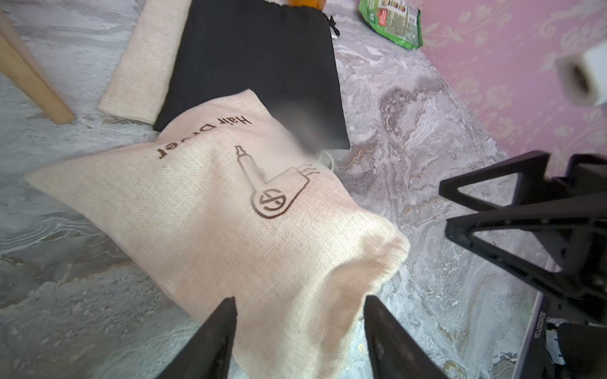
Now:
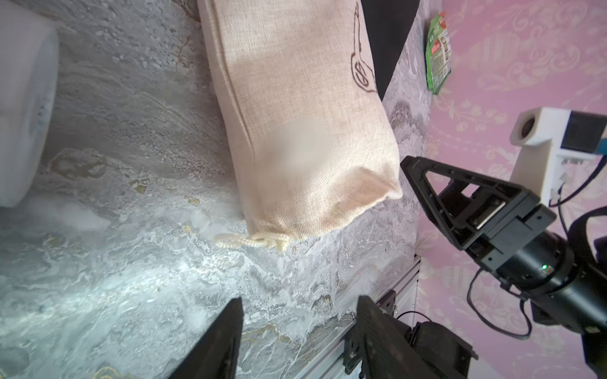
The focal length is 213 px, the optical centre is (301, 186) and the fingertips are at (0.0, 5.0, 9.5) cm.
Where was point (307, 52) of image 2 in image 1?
[215, 236]
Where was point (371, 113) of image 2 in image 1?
[299, 228]
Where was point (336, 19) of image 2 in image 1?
[222, 187]
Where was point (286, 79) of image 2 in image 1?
[211, 273]
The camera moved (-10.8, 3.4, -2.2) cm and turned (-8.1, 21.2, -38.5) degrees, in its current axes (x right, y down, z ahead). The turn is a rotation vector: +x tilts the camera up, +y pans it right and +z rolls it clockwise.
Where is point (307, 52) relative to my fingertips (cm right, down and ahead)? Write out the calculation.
Match in image 1: (215, 236)
Lens distortion: small
With the camera's turn undone = (215, 236) rotated by (8.1, -21.2, 38.5) degrees = (101, 104)
Disparity in x = 101 − 307 = -206 px
Pixels from centre = 101 − 301 = -200 px
Depth = (focal length × move right − pixels from centre × move ahead) ÷ disparity = (213 × (-10.8) − (-200) × (-2.2)) ÷ (-206) = (-2300.4 − 440) ÷ (-206) = -2740.4 ÷ (-206) = 13.3 cm
Right of the camera ≈ 0.4 cm
Down from the camera ≈ -7.8 cm
From the fingertips = (right, down, depth) − fingertips = (0.4, -7.8, 13.3) − (0.0, 5.0, 9.5) = (0.4, -12.8, 3.8) cm
Between the fingers? no
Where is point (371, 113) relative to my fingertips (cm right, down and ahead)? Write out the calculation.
Match in image 1: (299, 228)
Lens distortion: small
With the camera's turn undone = (299, 228) rotated by (8.1, -21.2, 38.5) degrees = (204, 163)
Disparity in x = 204 − 371 = -167 px
Pixels from centre = 204 − 301 = -97 px
Depth = (focal length × move right − pixels from centre × move ahead) ÷ disparity = (213 × (-10.8) − (-97) × (-2.2)) ÷ (-167) = (-2300.4 − 213.4) ÷ (-167) = -2513.8 ÷ (-167) = 15.1 cm
Right of the camera ≈ 4.9 cm
Down from the camera ≈ -4.8 cm
From the fingertips = (right, down, depth) − fingertips = (4.9, -4.8, 15.1) − (0.0, 5.0, 9.5) = (4.9, -9.8, 5.6) cm
Between the fingers? no
